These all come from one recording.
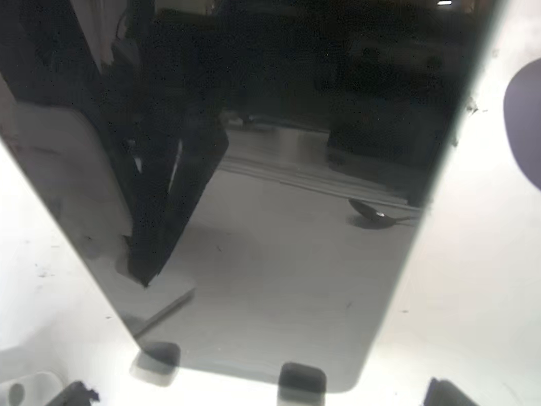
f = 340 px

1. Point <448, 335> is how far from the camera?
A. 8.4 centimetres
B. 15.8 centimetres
B.
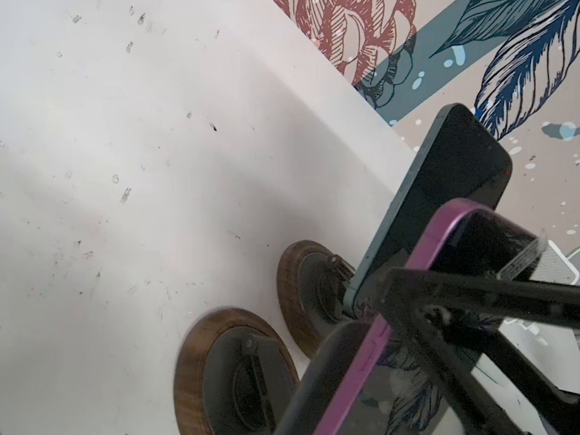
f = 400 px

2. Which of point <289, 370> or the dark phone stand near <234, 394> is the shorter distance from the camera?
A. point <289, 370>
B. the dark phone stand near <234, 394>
B.
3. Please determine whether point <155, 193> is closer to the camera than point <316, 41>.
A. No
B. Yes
B.
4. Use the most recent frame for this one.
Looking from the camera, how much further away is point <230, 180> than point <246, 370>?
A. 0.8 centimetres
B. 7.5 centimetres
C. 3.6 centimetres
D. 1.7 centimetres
B.
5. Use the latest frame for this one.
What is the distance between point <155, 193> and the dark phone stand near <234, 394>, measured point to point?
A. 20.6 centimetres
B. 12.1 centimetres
B.
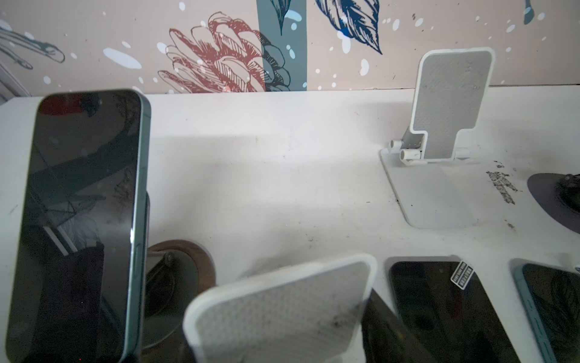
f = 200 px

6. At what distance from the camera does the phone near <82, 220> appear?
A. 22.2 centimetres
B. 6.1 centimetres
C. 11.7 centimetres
C.
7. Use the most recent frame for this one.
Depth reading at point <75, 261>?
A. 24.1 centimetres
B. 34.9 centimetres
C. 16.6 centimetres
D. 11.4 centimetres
D.
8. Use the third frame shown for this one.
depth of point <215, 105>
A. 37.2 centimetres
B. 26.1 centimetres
A.
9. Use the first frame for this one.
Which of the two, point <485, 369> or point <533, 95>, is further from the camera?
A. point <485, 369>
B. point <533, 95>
B.
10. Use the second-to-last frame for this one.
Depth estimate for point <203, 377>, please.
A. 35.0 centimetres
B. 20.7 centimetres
B.
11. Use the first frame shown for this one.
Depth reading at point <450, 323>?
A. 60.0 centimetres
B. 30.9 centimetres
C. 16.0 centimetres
C.
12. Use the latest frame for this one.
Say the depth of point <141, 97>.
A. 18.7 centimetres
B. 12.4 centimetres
B.
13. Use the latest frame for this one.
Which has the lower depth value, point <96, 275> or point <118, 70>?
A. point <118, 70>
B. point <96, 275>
B.
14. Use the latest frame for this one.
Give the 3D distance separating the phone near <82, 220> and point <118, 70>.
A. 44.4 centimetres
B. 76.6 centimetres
A.
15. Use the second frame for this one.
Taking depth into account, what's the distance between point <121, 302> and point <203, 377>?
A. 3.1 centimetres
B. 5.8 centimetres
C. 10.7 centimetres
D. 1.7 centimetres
B.
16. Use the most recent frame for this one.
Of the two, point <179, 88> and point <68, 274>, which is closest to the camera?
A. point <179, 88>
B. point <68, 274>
B.
